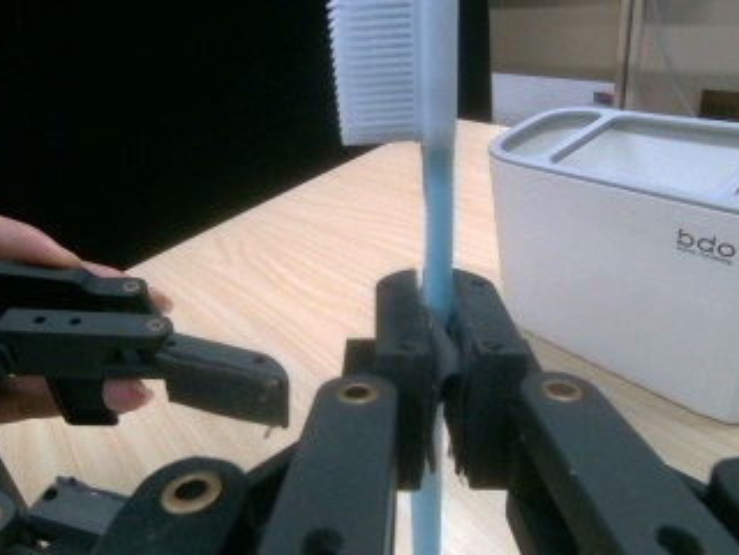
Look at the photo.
<question>From where the camera sits, does point (x=668, y=160) lie nearer than point (x=123, y=181)?
Options: Yes | No</question>
<answer>Yes</answer>
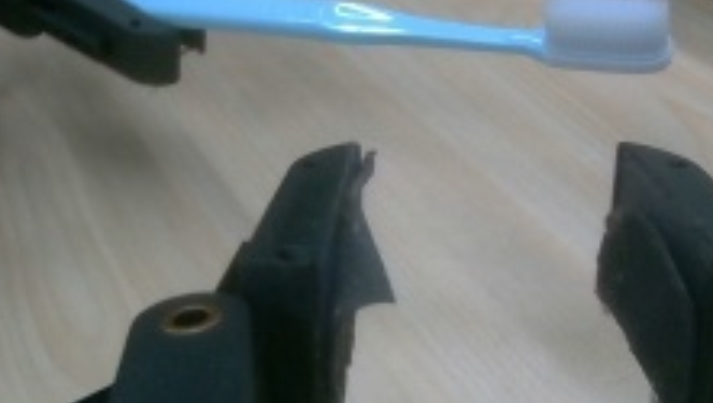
<question>From where the camera sits, does point (x=304, y=53) lie nearer than point (x=75, y=298)?
Options: No | Yes</question>
<answer>No</answer>
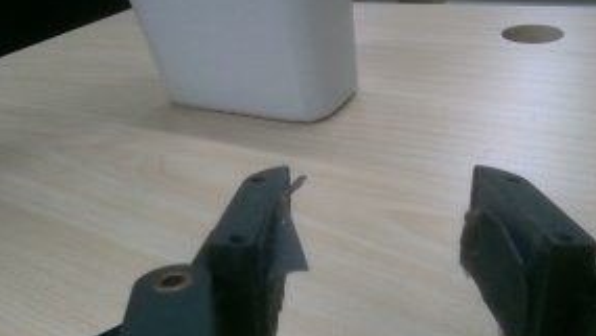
<question>From where the camera sits, does point (x=456, y=34) lie nearer than point (x=289, y=130)?
Options: No | Yes</question>
<answer>No</answer>
